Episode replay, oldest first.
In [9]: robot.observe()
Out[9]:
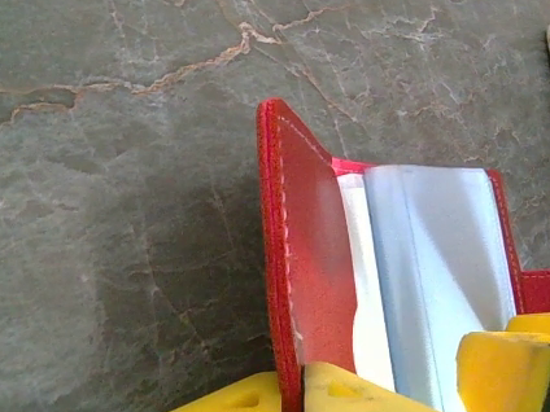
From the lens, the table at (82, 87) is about 0.109 m away.
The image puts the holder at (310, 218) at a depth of 0.107 m.
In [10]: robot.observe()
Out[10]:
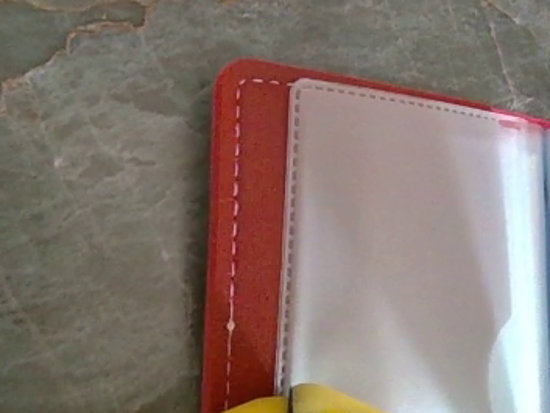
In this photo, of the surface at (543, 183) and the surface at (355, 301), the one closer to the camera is the surface at (355, 301).
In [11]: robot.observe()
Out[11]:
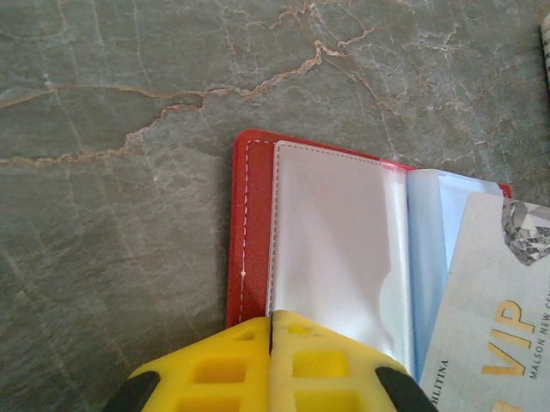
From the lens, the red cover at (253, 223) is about 0.094 m away.
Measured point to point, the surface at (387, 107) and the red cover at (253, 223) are 0.085 m apart.
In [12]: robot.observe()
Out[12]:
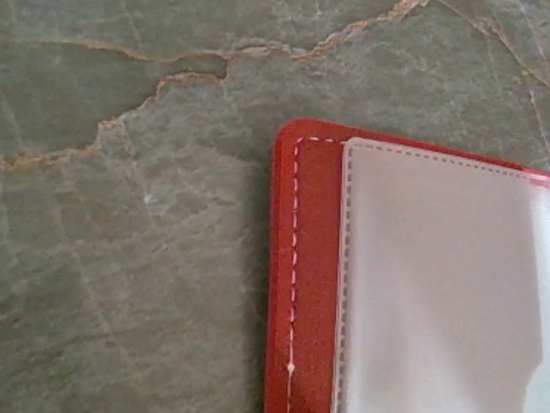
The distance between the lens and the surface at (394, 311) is 0.098 m.
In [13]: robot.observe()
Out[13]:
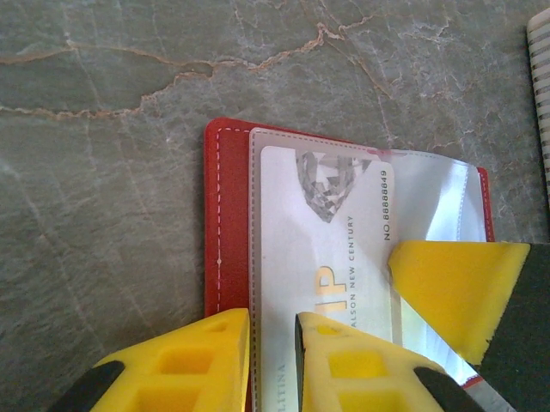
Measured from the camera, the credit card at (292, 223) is 0.100 m away.
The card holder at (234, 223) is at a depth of 0.093 m.
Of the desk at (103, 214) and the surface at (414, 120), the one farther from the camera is the surface at (414, 120).
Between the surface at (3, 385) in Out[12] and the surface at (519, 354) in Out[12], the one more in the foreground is the surface at (3, 385) in Out[12].
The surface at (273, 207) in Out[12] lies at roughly 0.096 m from the camera.
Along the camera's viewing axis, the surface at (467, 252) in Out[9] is 0.170 m out.
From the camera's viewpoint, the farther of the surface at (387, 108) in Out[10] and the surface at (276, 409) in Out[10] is the surface at (387, 108) in Out[10].
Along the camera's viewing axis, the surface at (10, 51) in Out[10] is 0.085 m out.
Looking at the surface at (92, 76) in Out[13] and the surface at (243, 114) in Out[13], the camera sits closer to the surface at (92, 76) in Out[13].
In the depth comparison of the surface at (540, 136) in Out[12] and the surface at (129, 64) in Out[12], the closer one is the surface at (129, 64) in Out[12].
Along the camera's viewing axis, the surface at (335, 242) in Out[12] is 0.096 m out.
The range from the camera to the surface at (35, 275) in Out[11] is 0.072 m.
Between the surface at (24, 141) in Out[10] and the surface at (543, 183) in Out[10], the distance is 0.096 m.
